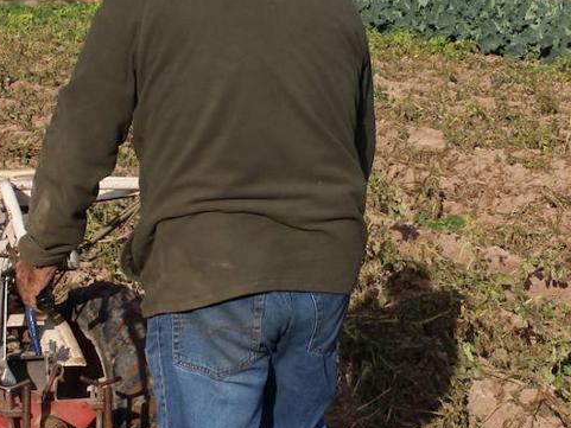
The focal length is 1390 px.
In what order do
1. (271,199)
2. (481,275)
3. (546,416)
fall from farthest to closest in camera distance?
1. (481,275)
2. (546,416)
3. (271,199)

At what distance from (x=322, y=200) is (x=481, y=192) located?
6.39 meters

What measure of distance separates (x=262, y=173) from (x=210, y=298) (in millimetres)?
317

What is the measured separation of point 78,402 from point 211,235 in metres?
1.28

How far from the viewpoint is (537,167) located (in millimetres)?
10056

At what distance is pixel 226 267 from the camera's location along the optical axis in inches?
128

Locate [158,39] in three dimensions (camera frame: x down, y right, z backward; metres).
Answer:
(-0.40, -0.29, -3.23)

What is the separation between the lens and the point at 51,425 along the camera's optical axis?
4283 mm

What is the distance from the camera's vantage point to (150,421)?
178 inches

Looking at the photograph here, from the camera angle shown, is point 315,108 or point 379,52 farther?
point 379,52

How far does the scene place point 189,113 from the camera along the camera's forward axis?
3.24 m

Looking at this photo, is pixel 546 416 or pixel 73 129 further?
pixel 546 416

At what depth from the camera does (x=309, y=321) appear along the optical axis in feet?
11.1

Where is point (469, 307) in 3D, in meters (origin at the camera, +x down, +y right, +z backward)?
(0.46, 0.91, -6.83)

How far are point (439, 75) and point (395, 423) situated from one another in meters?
9.48

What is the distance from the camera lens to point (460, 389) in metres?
5.92

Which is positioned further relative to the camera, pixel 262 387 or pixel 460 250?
pixel 460 250

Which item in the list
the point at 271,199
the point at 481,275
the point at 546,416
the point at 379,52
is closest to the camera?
the point at 271,199

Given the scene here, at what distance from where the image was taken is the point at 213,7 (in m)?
3.21

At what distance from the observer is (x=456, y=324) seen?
21.8ft

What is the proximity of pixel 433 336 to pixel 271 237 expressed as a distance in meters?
3.44

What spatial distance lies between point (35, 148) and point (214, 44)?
7976 mm

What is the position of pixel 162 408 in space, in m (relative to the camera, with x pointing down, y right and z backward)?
(0.49, -0.31, -3.51)
